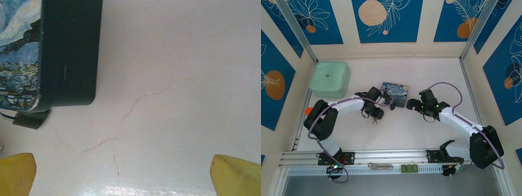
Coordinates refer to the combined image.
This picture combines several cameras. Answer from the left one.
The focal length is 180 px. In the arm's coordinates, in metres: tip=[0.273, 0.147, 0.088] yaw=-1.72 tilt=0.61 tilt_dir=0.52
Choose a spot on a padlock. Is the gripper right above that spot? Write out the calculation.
Padlock: pixel (30, 119)
Spot straight below the gripper: (155, 136)
Gap right in the image ≈ -0.138 m
Gap up in the image ≈ 0.010 m
Image right, in the arm's axes = (cos(yaw), sin(yaw)) = (cos(-1.72), sin(-1.72)) = (-0.149, -0.989)
Image up, in the arm's axes = (-sin(yaw), cos(yaw)) = (0.989, -0.149)
Move = gap right × image right + gap up × image up = -0.138 × (-0.149, -0.989) + 0.010 × (0.989, -0.149) = (0.030, 0.135) m
New position = tip + move = (0.273, 0.147) + (0.030, 0.135) = (0.303, 0.282) m
Distance to move = √(0.030² + 0.135²) = 0.138 m
Lined up (within 0.02 m)? 0.138 ≥ 0.02, so no
